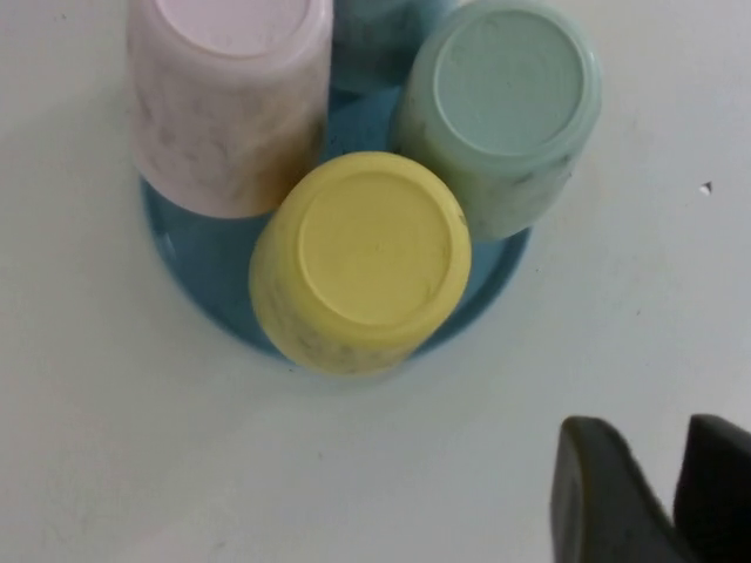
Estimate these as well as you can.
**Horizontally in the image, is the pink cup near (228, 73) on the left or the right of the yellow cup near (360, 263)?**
left

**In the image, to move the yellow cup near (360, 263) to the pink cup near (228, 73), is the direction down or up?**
up

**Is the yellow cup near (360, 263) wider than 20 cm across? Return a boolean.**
false

